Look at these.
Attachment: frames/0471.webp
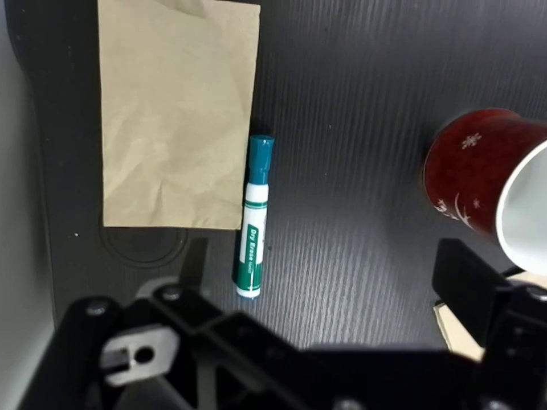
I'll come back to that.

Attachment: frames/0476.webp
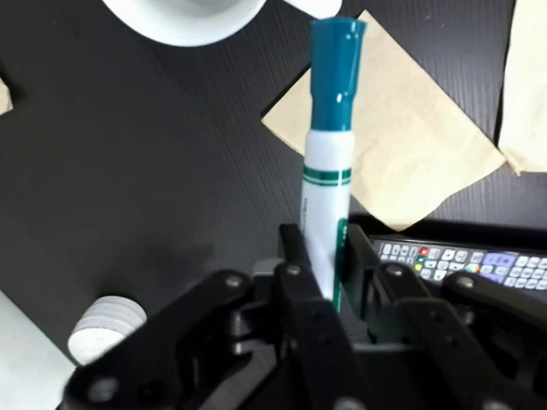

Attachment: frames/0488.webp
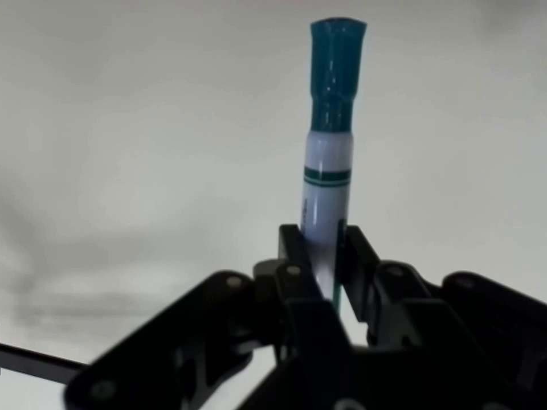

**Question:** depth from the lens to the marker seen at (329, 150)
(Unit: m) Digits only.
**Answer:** 0.149

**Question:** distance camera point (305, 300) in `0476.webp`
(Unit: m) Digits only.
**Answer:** 0.106

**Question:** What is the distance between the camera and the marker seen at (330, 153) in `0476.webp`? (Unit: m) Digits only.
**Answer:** 0.145

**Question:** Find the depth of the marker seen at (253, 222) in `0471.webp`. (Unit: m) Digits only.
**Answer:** 0.318

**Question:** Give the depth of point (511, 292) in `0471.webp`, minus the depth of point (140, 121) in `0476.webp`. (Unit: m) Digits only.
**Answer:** -0.206

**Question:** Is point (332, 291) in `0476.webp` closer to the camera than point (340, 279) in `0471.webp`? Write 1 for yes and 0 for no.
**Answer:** 1

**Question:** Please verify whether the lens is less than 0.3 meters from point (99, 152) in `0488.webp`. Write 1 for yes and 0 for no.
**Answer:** 0

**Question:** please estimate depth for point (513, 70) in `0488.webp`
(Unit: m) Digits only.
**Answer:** 0.591

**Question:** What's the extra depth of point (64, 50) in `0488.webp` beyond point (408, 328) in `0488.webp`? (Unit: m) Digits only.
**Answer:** 0.493

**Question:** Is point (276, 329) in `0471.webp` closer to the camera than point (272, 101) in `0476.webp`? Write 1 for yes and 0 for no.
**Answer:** 0

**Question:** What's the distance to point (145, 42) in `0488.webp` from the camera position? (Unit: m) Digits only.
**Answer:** 0.587

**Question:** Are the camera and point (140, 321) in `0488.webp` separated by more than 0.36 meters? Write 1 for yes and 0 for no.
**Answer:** 1

